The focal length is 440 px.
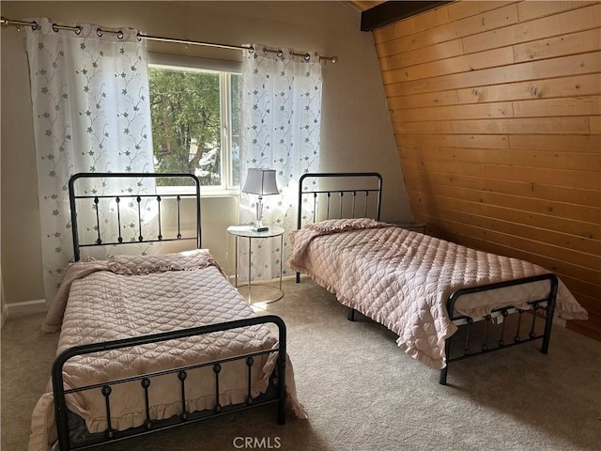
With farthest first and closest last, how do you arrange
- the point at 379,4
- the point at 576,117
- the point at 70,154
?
the point at 379,4 > the point at 70,154 > the point at 576,117

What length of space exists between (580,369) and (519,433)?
2.95 ft

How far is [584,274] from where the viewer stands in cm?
320

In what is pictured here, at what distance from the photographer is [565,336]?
10.5 feet

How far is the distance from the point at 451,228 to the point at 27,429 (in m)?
3.68

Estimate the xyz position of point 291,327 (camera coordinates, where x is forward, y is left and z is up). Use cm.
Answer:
(322, 7, -75)

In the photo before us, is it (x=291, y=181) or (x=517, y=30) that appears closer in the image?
(x=517, y=30)

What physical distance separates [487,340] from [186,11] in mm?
3319

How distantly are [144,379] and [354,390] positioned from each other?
3.96 ft

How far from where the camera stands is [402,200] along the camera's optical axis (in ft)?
15.4

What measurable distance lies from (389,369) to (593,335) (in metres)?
1.66

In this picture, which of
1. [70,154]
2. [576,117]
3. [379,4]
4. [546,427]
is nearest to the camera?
[546,427]

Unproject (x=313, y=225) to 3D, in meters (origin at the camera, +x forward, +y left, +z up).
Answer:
(3.86, -0.11, 0.00)

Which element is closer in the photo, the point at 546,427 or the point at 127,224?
the point at 546,427

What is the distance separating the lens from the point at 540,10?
8.35 ft

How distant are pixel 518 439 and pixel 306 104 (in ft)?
9.72

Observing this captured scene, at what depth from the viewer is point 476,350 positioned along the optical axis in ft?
9.62

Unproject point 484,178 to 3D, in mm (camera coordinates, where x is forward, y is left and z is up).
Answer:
(3633, -1515, 391)

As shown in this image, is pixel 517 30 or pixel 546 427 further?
pixel 517 30

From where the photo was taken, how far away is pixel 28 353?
2.75 metres

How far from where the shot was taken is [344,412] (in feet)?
7.48

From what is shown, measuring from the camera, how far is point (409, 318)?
8.40ft

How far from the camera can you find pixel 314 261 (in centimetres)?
360
